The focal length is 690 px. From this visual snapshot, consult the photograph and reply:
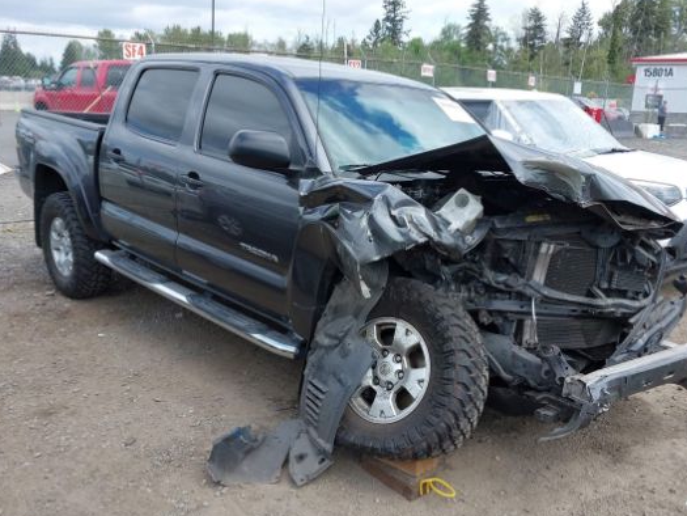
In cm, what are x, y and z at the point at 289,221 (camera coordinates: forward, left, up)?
(364, 28, 19)

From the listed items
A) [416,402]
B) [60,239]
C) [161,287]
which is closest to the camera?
[416,402]

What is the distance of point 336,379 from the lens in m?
3.25

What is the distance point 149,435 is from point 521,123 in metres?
5.26

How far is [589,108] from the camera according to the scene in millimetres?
19407

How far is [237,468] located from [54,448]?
3.28ft

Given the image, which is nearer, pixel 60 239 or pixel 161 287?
pixel 161 287

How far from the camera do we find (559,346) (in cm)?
348

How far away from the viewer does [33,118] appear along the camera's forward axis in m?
6.21

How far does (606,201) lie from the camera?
10.4 feet

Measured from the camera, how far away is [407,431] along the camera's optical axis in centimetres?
312

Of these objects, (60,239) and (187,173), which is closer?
(187,173)

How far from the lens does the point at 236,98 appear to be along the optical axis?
4.25 metres

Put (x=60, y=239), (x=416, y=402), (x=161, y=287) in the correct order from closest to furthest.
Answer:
(x=416, y=402) → (x=161, y=287) → (x=60, y=239)

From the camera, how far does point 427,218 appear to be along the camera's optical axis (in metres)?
3.06

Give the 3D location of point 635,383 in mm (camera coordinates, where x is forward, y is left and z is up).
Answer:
(3134, -1347, -577)

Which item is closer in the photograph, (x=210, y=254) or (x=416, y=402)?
(x=416, y=402)

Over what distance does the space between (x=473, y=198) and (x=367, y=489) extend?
4.82 feet

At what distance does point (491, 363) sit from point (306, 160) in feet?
4.63

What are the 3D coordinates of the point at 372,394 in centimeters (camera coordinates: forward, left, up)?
(336, -14, -67)

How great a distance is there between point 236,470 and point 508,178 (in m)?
2.01

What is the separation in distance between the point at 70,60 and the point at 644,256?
2032 cm

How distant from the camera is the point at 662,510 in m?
3.13
